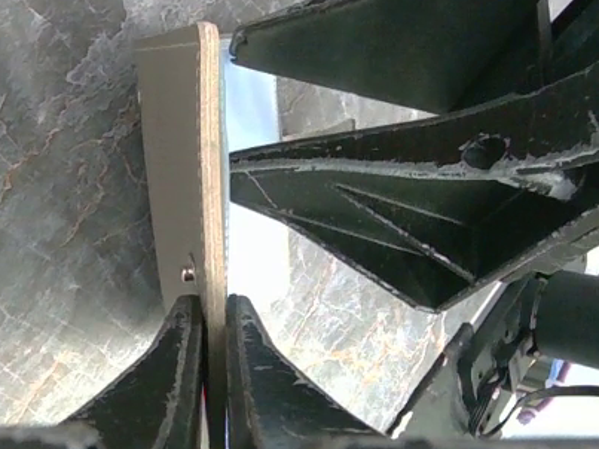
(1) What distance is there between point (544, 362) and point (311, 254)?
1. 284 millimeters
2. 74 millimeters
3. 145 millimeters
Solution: 1
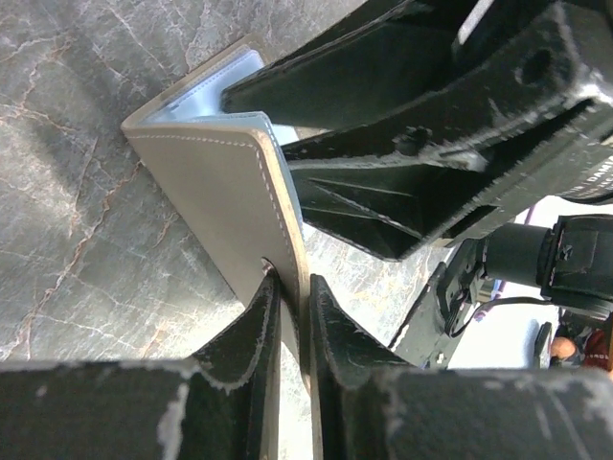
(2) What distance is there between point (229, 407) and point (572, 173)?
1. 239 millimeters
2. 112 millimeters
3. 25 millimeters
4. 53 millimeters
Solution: 2
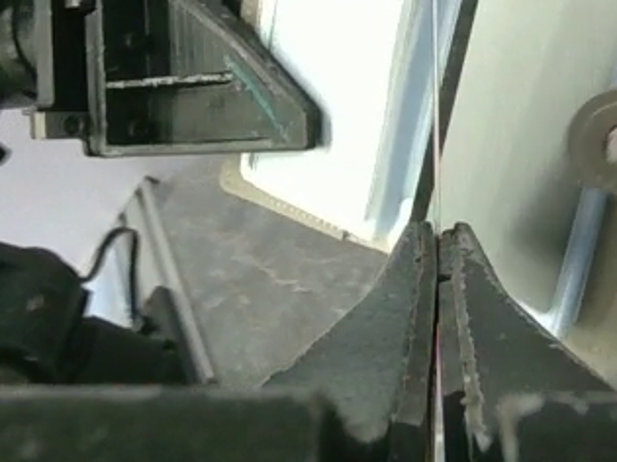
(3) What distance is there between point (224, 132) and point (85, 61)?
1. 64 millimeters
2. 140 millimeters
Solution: 1
